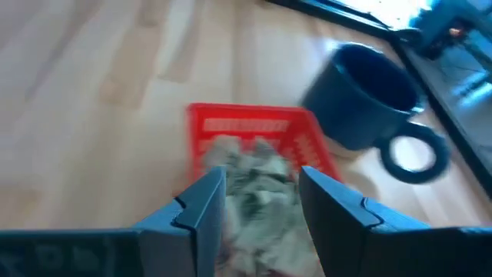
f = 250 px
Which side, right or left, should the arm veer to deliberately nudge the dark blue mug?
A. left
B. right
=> B
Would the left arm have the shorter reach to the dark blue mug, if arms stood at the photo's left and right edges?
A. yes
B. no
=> B
